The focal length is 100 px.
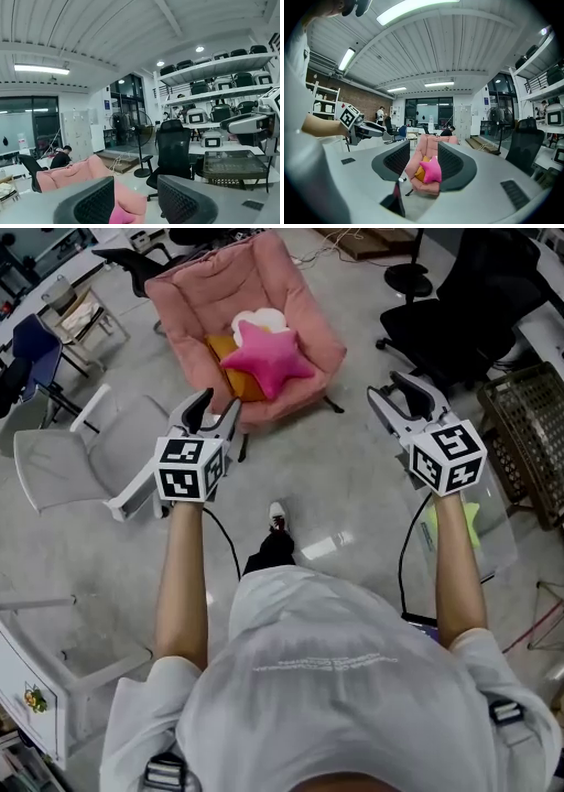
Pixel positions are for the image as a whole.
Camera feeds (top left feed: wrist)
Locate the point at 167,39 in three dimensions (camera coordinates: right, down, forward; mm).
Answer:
(607, -1589, 2025)

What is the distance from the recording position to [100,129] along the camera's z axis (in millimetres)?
3706

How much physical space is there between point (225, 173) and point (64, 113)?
3816mm

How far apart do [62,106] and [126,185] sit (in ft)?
11.148

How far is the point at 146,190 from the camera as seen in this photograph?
4.565ft

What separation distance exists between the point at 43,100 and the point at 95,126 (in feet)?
7.073

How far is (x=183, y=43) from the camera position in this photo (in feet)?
6.091

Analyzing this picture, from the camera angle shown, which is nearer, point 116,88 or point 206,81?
point 206,81

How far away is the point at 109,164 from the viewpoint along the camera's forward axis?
2.466 meters

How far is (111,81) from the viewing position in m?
3.286

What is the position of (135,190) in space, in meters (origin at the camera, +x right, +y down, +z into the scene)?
(-0.069, 1.311, 1.401)

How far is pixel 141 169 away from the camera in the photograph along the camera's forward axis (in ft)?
6.871

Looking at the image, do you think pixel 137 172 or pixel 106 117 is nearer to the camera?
pixel 137 172

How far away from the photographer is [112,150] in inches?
131.94

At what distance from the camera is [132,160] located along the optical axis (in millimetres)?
2424

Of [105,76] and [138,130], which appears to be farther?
[105,76]

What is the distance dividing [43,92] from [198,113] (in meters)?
4.368
